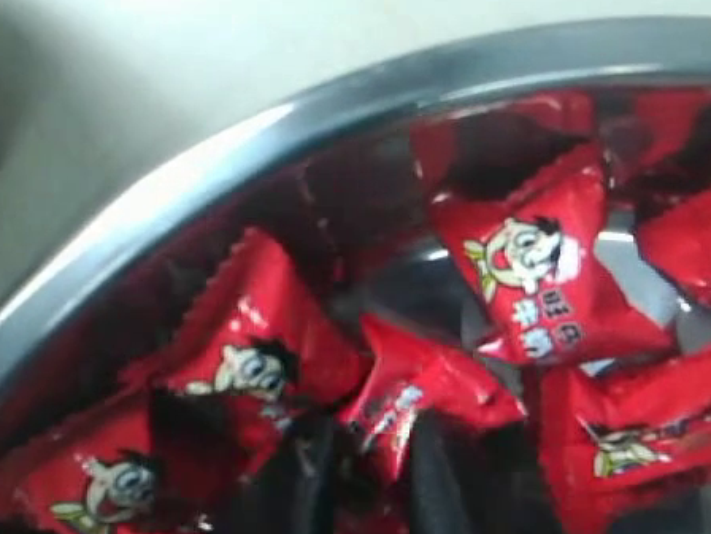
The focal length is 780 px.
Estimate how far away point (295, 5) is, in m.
0.145
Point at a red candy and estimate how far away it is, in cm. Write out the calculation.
Location: (559, 309)
Edges: (516, 192), (582, 361)
Apparent span = √((582 − 516)² + (361 − 192)²) = 181 px
True span ≈ 2.8 cm
Distance from the camera = focal length × true span ÷ apparent span = 780 × 2.8 ÷ 181 = 12.1 cm
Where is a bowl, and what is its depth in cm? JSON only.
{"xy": [322, 170], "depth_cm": 10.7}
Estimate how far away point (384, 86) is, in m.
0.101
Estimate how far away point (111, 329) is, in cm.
11.4
